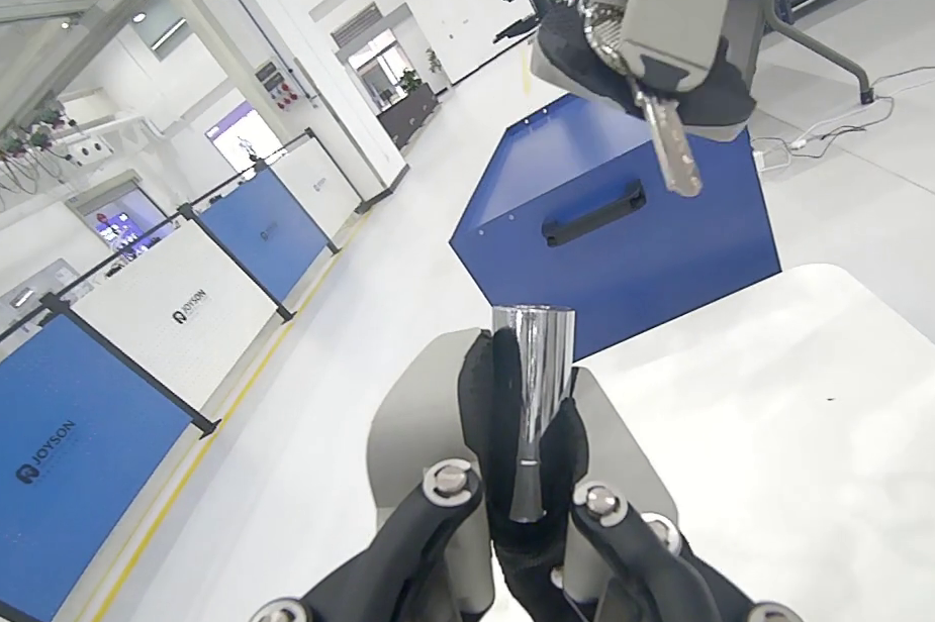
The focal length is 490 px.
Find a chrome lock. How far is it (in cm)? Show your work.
Position in the image: (538, 387)
Edge pixels: (534, 306), (534, 520)
Apparent size = 520 - 306 = 214 px
Real size ≈ 4.9 cm
Distance from the camera = focal length · real size / apparent size = 490 · 4.9 / 214 = 11.2 cm
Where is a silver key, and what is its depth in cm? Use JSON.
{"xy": [673, 145], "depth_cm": 10.0}
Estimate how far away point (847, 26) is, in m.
2.819
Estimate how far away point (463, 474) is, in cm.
8.6
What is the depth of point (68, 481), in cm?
236.7
